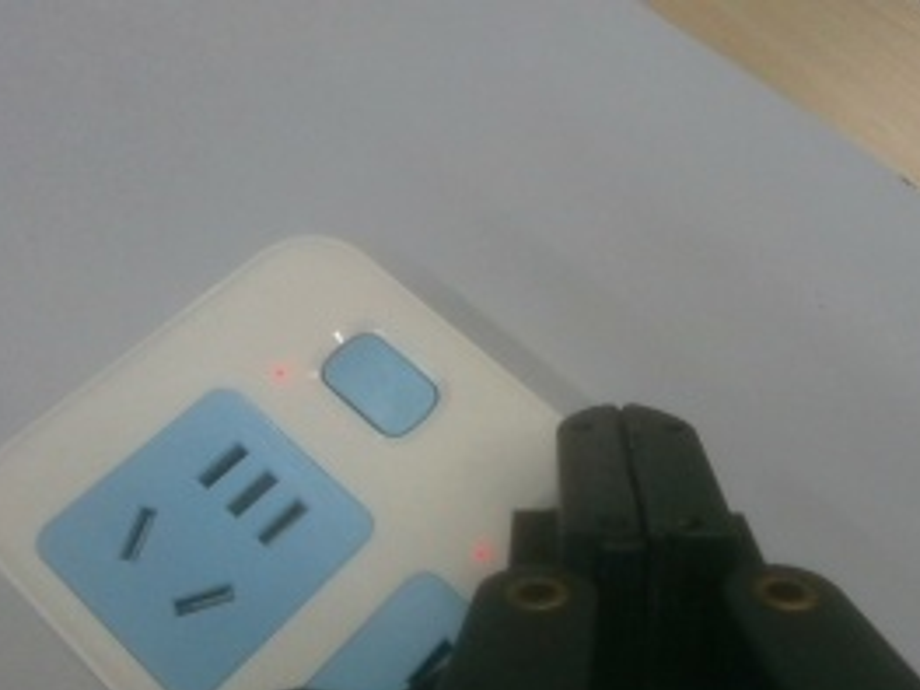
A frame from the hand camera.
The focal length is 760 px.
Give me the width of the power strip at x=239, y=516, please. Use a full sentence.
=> A gripper closing on the power strip at x=239, y=516 needs an opening of about 0.07 meters.
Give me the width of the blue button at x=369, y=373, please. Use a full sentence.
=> A gripper closing on the blue button at x=369, y=373 needs an opening of about 0.01 meters.
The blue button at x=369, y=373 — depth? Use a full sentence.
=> Relative to the camera, the blue button at x=369, y=373 sits at a depth of 0.12 meters.
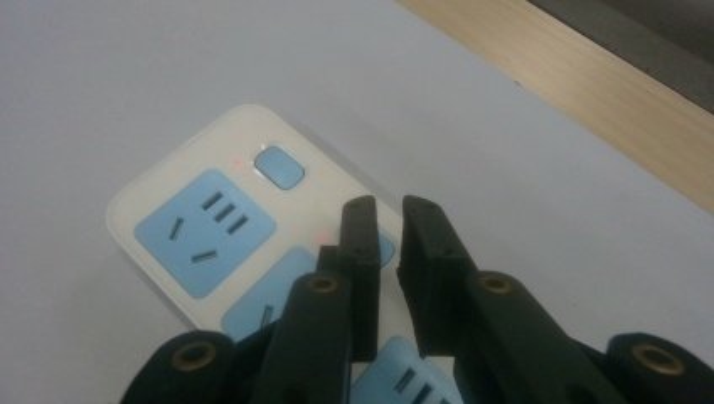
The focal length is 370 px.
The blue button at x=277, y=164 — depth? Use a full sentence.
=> Relative to the camera, the blue button at x=277, y=164 sits at a depth of 0.13 meters.
